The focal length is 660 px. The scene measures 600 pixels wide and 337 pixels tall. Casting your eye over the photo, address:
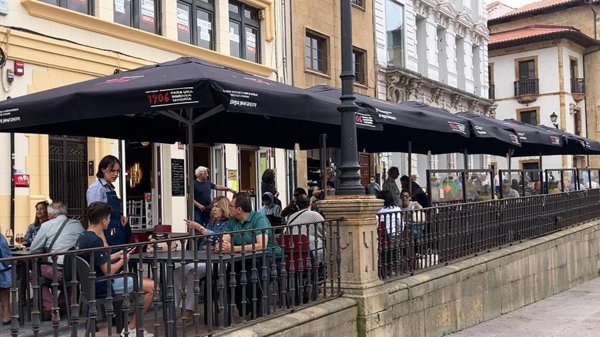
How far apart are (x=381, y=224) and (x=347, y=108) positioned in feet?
4.88

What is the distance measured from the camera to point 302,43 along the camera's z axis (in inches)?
763

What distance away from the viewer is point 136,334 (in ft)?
15.2

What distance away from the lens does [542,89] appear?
41.7m

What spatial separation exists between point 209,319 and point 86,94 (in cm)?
249

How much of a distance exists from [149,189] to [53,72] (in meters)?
3.71

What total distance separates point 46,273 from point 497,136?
873 cm

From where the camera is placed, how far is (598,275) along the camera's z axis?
16.0 m

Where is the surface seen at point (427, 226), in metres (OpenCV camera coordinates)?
(1.62, 0.74, 8.45)

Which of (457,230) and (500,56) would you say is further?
(500,56)

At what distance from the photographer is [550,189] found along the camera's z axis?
1505 cm

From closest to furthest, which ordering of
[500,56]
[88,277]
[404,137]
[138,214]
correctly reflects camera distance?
[88,277], [404,137], [138,214], [500,56]

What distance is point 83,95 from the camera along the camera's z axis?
6172mm

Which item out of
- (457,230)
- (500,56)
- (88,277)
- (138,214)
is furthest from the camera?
(500,56)

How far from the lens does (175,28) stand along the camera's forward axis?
49.4 ft

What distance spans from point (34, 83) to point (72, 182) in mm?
2127

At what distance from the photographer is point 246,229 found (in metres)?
6.28

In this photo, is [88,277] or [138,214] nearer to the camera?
[88,277]

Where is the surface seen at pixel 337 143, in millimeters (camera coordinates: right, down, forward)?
(715, -483, 12578)

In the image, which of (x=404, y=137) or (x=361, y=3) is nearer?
(x=404, y=137)

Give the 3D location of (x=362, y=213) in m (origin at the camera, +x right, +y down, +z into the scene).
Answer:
(0.64, 0.47, 6.83)

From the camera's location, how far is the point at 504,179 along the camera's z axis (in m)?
12.2

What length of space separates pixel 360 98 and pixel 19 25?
21.1 feet
